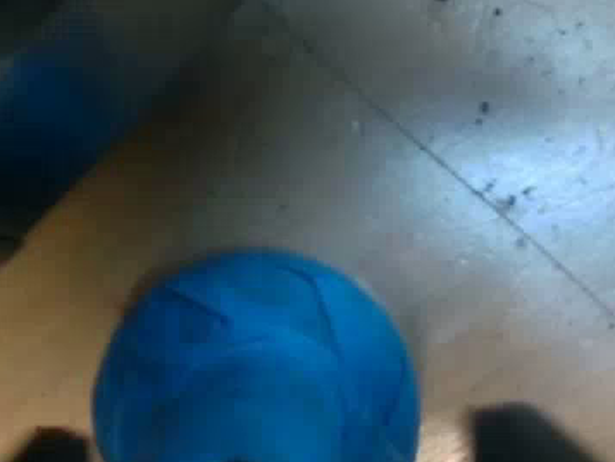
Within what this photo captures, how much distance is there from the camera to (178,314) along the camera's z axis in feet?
0.48

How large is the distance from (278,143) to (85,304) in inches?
1.56

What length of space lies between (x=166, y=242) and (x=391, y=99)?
0.134 feet

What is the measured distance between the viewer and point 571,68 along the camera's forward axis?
158 mm

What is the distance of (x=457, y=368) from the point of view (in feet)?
0.54

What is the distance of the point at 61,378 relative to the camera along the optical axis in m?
0.16

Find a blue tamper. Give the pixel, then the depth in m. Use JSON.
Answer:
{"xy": [260, 380], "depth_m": 0.127}

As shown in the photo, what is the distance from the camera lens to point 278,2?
15.8cm

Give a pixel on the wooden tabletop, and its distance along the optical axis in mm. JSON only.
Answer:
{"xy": [545, 112], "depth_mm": 159}

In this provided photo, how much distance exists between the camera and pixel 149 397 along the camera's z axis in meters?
0.14

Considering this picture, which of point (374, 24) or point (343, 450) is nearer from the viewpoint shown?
point (343, 450)

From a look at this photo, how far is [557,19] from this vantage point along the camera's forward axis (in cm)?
15.8

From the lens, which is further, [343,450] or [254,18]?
[254,18]

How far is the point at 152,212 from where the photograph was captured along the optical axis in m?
0.16

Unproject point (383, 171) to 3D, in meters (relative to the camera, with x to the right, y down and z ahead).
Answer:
(0.012, -0.009, 0.160)

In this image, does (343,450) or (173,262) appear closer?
(343,450)

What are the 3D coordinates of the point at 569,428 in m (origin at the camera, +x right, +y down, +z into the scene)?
(0.040, 0.031, 0.164)

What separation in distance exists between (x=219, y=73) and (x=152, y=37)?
0.03m
